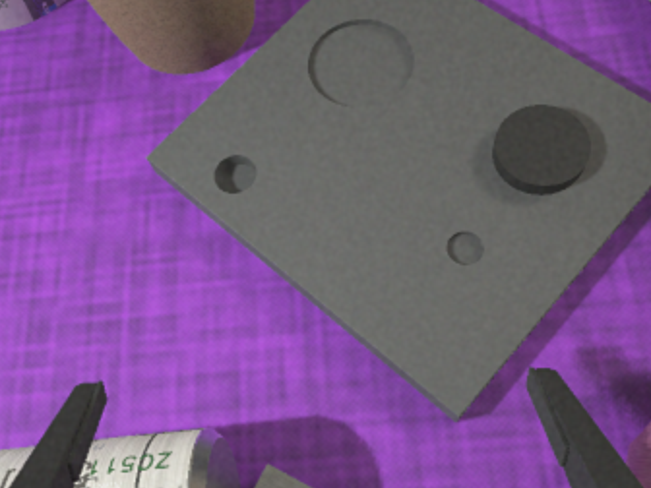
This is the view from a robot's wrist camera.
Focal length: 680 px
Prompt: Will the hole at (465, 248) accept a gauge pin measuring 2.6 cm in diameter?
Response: nope

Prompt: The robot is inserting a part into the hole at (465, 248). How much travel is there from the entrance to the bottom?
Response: about 0.3 cm

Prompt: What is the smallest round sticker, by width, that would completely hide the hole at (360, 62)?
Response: about 5.1 cm

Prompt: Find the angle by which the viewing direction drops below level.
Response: about 66°

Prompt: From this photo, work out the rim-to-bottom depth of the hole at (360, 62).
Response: about 0.4 cm

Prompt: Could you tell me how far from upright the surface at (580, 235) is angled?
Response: about 90°

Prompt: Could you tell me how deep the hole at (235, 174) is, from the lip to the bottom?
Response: about 0.9 cm

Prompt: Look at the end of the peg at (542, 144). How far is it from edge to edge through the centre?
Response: about 4.0 cm

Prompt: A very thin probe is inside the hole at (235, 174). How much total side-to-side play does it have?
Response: about 2.0 cm

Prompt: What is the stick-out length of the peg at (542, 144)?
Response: about 0.9 cm

